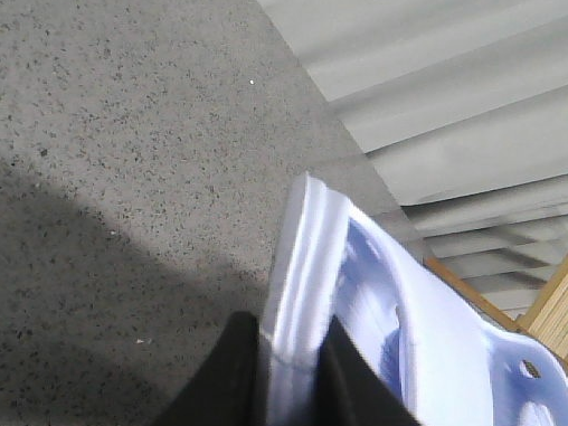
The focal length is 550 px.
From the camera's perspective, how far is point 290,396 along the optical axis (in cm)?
9.5

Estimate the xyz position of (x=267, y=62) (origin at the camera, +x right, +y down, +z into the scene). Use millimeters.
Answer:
(-16, -151, 546)

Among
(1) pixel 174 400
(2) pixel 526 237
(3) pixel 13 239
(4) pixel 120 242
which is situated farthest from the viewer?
(2) pixel 526 237

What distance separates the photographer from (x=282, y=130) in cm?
54.7

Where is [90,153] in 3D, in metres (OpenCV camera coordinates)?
(-0.107, -0.033, 0.303)

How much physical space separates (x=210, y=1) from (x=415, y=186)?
1.642 ft

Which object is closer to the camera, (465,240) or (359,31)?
(359,31)

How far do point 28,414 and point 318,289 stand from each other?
195 millimetres

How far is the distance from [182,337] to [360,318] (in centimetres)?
20.2

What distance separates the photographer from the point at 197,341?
0.356 meters

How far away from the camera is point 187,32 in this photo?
421 millimetres

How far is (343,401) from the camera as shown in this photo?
81mm

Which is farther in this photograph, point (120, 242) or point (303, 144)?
point (303, 144)

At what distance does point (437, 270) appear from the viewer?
0.964 metres

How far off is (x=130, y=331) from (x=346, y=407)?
0.807ft

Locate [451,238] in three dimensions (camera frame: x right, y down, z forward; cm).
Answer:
(32.0, 4.9, 105.9)

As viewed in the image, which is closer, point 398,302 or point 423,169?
point 398,302

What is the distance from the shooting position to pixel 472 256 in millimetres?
1122

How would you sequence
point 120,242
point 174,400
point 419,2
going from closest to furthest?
point 174,400 → point 120,242 → point 419,2

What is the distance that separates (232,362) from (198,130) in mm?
332

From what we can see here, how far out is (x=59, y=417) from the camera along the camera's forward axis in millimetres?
255

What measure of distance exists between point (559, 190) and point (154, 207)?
0.750 metres

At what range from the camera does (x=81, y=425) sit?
0.867 ft
